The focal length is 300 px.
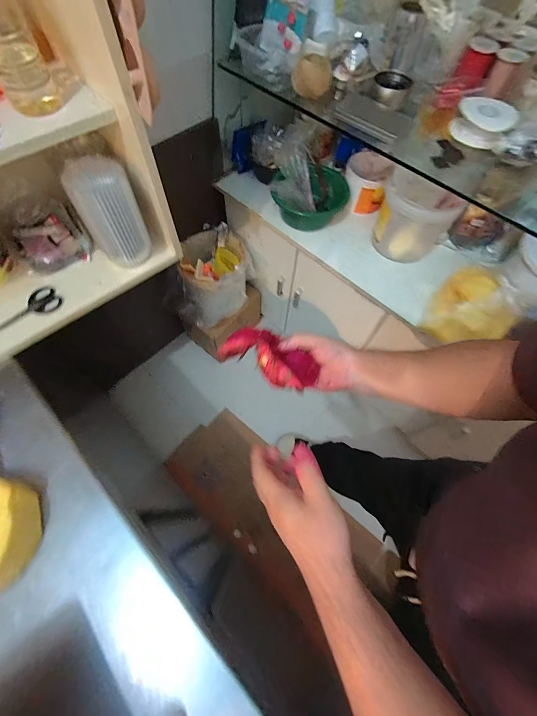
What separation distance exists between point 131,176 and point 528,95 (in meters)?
0.925

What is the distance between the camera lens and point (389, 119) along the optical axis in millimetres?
725

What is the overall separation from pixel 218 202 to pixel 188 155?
17.3cm

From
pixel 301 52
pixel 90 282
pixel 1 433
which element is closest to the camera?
pixel 1 433

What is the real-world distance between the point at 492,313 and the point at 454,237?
34.3 cm

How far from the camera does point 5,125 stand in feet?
1.405

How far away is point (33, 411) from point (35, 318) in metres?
0.188

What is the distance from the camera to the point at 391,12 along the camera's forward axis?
768 mm

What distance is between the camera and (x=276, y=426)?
145.9 centimetres

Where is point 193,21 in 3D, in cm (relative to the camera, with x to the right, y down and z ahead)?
(-23.7, -106.2, 94.0)

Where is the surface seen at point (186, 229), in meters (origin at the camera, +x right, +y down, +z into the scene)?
(-0.313, -0.486, 1.130)

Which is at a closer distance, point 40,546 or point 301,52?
point 40,546

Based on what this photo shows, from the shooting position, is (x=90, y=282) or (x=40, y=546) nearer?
(x=40, y=546)

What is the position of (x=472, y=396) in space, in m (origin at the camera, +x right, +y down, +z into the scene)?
(0.251, 0.048, 0.367)

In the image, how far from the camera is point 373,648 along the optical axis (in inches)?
8.72

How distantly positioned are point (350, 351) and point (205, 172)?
93.5cm

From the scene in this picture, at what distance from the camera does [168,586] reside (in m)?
0.435

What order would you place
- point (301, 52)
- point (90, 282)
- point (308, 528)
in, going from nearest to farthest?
point (308, 528) → point (90, 282) → point (301, 52)

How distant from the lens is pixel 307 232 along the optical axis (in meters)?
0.946

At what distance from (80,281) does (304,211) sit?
617 millimetres

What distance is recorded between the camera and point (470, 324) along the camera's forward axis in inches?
28.26

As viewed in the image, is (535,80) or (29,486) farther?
(535,80)

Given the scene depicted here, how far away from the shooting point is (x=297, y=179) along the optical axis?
943 mm
